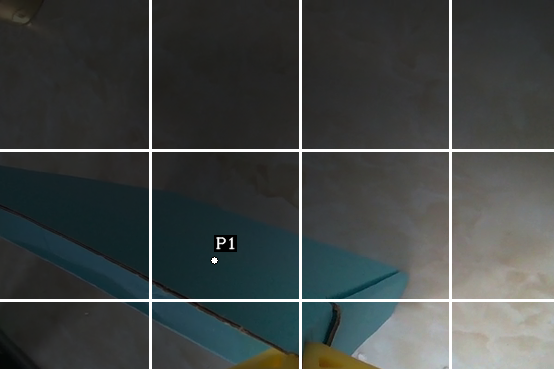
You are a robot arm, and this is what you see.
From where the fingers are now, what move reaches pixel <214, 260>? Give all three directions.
Left 1.2 in, up 0.2 in, forward 1.7 in
